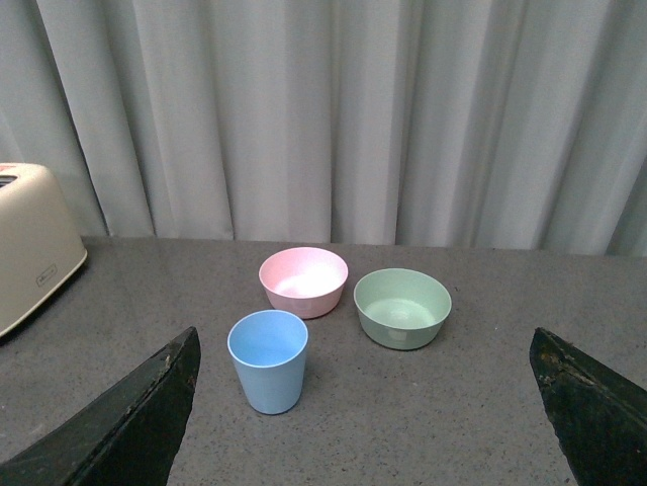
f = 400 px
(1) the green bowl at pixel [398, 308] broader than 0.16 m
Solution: No
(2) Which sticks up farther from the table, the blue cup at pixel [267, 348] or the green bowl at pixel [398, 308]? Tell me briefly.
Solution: The one that's taller is the blue cup.
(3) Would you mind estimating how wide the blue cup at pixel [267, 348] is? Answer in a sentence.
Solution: Edge to edge, the blue cup at pixel [267, 348] spans 0.066 m.
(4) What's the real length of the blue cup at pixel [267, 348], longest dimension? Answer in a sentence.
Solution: At its longest, the blue cup at pixel [267, 348] measures roughly 0.101 m.
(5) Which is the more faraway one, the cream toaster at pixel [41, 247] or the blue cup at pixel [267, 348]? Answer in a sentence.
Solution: Of the cream toaster at pixel [41, 247] and the blue cup at pixel [267, 348], the more remote from the camera is the cream toaster.
